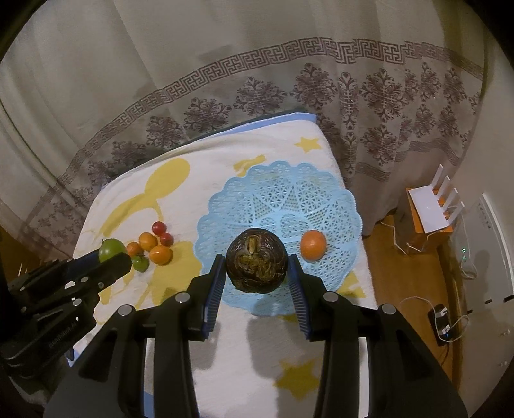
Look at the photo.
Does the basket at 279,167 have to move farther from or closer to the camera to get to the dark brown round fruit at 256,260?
Closer.

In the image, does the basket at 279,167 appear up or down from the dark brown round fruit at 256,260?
Up.

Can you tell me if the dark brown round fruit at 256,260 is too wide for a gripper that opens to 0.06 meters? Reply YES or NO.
NO.

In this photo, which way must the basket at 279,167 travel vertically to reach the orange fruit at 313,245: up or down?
Down.

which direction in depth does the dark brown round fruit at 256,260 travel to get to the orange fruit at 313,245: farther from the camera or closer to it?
Farther.

